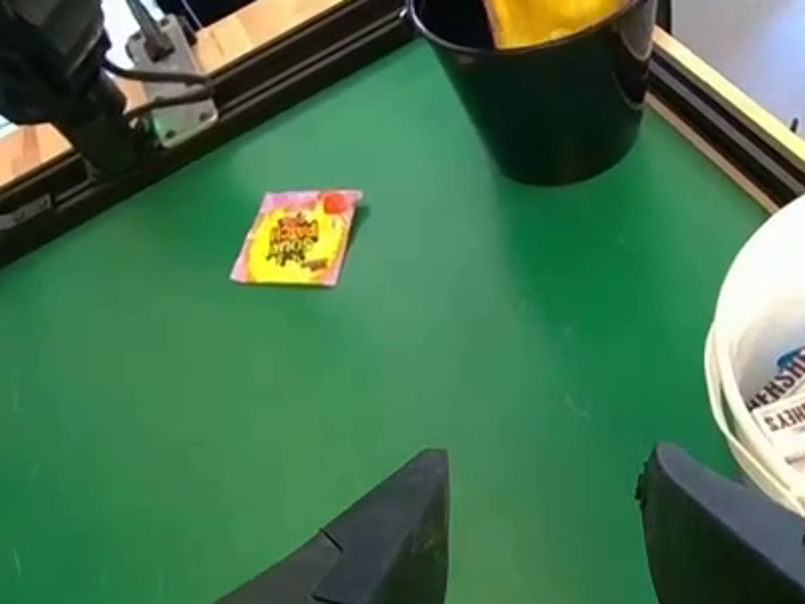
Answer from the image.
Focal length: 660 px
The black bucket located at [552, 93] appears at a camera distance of thirty-six centimetres.
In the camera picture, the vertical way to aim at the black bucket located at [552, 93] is up.
